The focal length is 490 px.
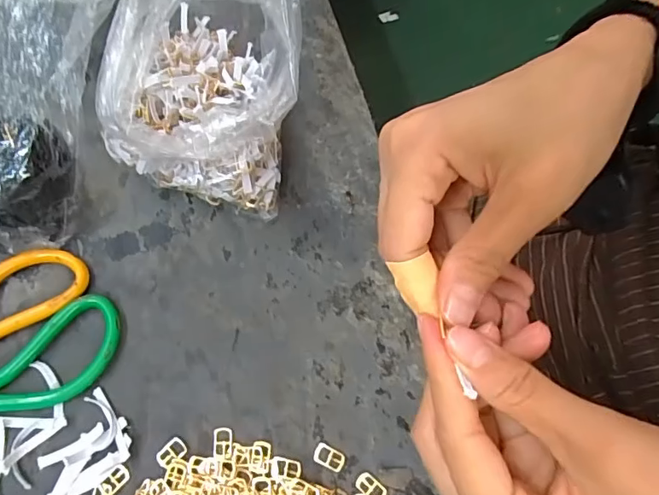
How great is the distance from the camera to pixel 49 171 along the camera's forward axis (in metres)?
0.296

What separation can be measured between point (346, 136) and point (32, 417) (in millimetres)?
296

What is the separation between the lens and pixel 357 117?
1.277ft

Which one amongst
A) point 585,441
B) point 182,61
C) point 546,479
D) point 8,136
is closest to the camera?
point 585,441

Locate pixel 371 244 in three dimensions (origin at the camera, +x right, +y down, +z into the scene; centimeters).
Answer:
(2.8, -0.3, 35.8)

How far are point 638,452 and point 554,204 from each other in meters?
0.079

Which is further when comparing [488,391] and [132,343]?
[132,343]

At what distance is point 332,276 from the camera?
13.70 inches

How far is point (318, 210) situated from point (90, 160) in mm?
178

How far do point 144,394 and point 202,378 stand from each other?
3.8 centimetres

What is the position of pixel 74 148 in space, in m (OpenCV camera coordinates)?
(-0.195, -0.076, 0.348)

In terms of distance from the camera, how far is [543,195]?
180 millimetres

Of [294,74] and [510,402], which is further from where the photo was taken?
[294,74]

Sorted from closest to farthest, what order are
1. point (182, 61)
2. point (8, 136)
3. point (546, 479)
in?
point (546, 479) < point (8, 136) < point (182, 61)

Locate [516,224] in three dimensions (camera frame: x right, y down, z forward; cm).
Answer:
(6.4, -0.8, 18.2)

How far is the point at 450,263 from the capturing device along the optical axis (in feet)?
0.623

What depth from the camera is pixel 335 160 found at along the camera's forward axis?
381mm

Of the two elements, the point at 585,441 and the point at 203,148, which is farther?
the point at 203,148

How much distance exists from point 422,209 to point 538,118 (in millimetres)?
49

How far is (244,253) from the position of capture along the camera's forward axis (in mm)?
346

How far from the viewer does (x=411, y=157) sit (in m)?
0.181

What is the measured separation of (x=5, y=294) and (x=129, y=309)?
0.088 meters

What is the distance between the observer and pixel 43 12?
0.272 metres
